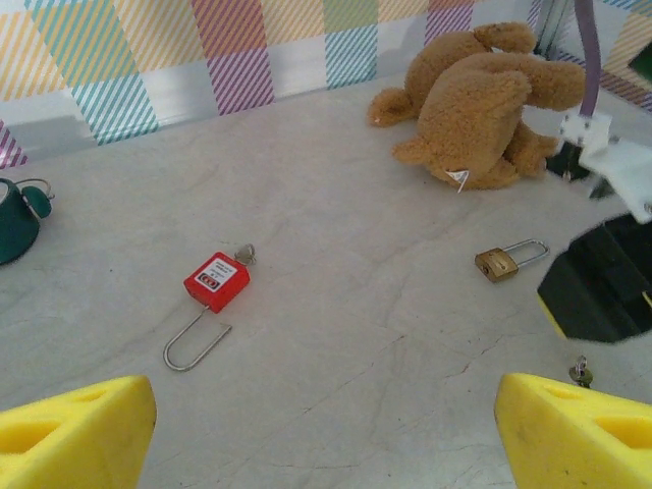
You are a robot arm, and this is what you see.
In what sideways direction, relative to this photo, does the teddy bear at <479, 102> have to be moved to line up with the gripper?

left

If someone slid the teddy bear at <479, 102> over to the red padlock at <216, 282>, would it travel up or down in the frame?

down

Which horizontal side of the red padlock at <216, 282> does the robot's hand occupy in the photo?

right

